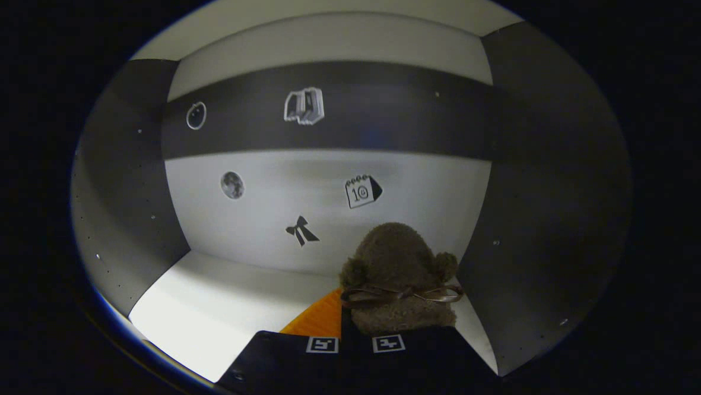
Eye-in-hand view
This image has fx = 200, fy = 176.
How far does the camera sit from the back panel at (327, 217)? Tell me briefly.

The back panel at (327, 217) sits about 22.8 cm away.

I'd like the distance from the camera to point (352, 154). Tell me briefly.

Point (352, 154) sits about 20.3 cm away.

Which one's nearer, point (216, 205) or point (447, 69)? Tell me briefly.

Point (447, 69) is nearer.

Quick one: point (206, 144) or point (279, 65), which is farther out from the camera? Tell me briefly.

point (206, 144)

Could you tell me how far apart the back panel at (327, 217) and point (279, 65) really are? Tell me briefly.

Somewhere around 23.1 cm.

What's the z-distance of point (260, 150) from the camera? Tell me briefly.

Looks like 20.4 cm.

Please estimate how far point (216, 205) lies from point (260, 150). Tell me briefly.

approx 12.1 cm

What's the camera depth reading for point (355, 154)? Tell me briefly.

About 20.3 cm from the camera.

